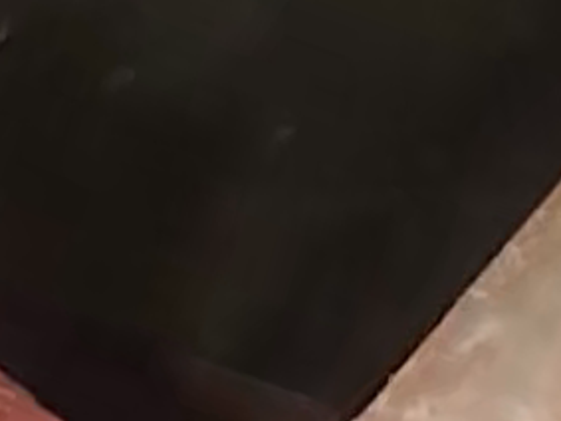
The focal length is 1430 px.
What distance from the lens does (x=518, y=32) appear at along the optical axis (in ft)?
4.748

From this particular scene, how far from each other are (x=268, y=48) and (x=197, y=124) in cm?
10.9

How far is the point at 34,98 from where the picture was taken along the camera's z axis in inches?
60.69

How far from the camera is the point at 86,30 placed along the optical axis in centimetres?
154.7

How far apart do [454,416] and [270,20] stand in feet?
3.454

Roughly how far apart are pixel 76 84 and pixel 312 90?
0.857 ft

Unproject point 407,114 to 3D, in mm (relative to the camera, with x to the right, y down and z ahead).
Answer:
(128, -97, 1433)

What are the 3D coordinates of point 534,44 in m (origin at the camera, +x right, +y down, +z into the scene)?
(0.259, -0.169, 1.442)

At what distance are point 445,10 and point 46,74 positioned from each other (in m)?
0.432

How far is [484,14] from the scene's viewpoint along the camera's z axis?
57.60 inches

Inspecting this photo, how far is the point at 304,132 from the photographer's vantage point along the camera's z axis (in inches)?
57.56

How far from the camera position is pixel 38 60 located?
1549 mm

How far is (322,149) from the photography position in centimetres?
145.0

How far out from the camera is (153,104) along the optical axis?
1.522 m

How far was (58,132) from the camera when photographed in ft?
5.029

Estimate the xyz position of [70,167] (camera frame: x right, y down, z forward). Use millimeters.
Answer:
(-221, -45, 1519)
